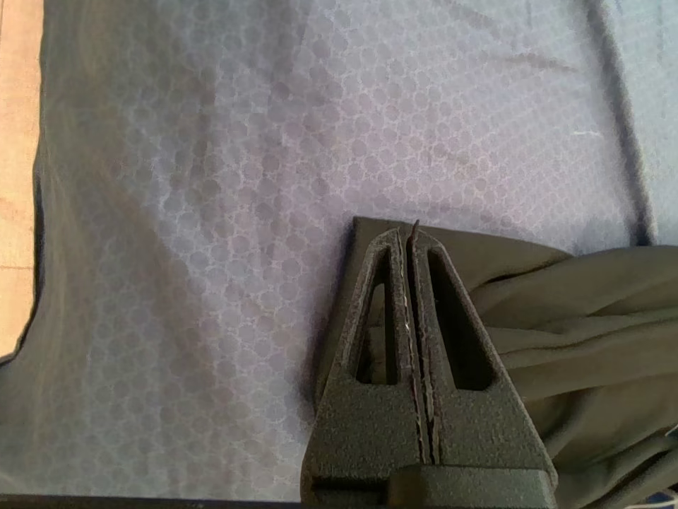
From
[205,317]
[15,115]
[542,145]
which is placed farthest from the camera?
[15,115]

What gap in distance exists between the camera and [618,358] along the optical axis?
25.0cm

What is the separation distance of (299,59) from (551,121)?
0.141m

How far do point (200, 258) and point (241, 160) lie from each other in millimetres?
37

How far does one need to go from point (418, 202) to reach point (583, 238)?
0.124m

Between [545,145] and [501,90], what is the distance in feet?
0.131

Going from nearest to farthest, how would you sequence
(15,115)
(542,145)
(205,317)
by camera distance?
(205,317) < (542,145) < (15,115)

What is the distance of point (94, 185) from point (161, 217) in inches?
1.35

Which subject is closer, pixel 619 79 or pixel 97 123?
pixel 97 123

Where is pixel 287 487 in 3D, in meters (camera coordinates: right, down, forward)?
(-0.020, 0.092, 0.183)

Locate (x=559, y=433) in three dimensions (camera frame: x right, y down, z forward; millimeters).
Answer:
(118, 96, 239)

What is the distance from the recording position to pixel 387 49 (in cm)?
18.0

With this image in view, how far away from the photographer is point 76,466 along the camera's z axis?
179mm

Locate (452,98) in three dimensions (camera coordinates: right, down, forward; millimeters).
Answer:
(49, -67, 197)

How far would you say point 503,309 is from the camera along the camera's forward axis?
207mm

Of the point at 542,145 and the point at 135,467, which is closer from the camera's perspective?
the point at 135,467

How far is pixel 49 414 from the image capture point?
0.623 feet

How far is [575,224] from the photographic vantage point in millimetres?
248

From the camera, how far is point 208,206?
0.537 ft

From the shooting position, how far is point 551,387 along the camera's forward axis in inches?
8.86

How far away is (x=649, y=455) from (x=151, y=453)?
12.53 inches

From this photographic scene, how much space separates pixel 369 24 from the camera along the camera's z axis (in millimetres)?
178

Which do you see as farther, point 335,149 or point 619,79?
point 619,79
